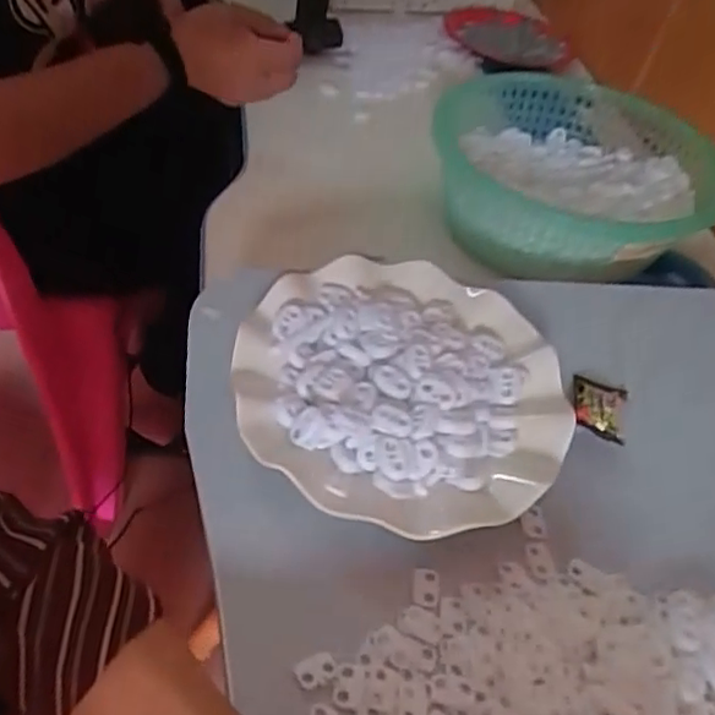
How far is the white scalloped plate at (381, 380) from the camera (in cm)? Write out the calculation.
Edge pixels: (236, 408), (572, 408)
True size: about 18.2 cm
Size in the image = 572 - 236 = 336 px
Focal length: about 720 px
Depth = focal length * true size / size in the image = 720 * 18.2 / 336 = 39.0 cm
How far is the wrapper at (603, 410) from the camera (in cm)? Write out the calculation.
Edge pixels: (573, 375), (622, 445)
True size: about 4.9 cm
Size in the image = sqrt((622 - 573)^2 + (445 - 375)^2) = 85 px
Depth = focal length * true size / size in the image = 720 * 4.9 / 85 = 41.5 cm
